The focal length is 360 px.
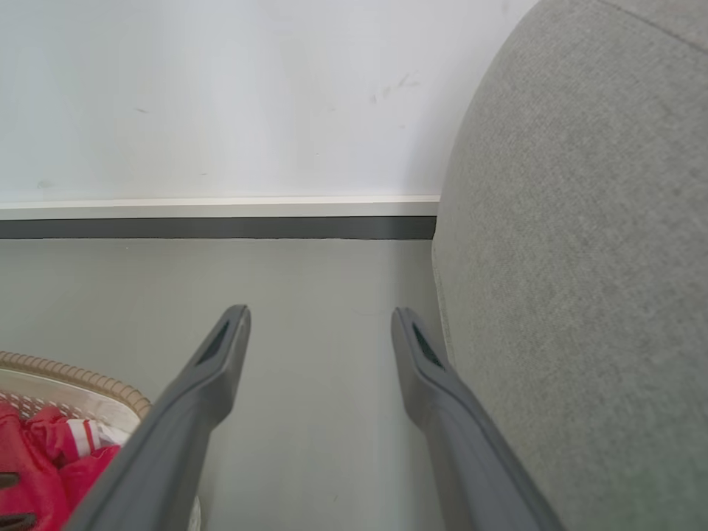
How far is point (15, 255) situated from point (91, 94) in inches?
12.16

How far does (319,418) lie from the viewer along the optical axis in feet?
1.16

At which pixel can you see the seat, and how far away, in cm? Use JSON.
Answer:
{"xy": [629, 257], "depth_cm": 11.1}

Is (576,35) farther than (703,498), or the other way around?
(576,35)

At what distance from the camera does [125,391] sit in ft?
0.69

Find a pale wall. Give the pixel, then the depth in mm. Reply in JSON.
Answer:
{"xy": [148, 96], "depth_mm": 401}

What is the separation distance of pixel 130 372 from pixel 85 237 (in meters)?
0.29

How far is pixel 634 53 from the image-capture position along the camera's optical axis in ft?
0.46

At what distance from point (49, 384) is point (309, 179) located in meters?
0.35

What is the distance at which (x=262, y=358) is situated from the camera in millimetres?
399

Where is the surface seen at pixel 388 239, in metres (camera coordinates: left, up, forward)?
(-0.048, 0.038, 0.538)

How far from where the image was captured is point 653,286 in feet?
0.33

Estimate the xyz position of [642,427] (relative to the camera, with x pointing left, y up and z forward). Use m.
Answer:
(-0.075, -0.042, 0.093)

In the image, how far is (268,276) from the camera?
488 millimetres

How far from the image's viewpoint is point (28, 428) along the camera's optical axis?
23.0 cm

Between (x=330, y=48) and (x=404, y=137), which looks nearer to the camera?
(x=330, y=48)

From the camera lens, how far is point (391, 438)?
13.45 inches

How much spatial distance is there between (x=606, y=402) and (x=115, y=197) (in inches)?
23.20

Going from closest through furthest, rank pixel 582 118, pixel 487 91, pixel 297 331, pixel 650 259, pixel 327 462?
pixel 650 259
pixel 582 118
pixel 487 91
pixel 327 462
pixel 297 331
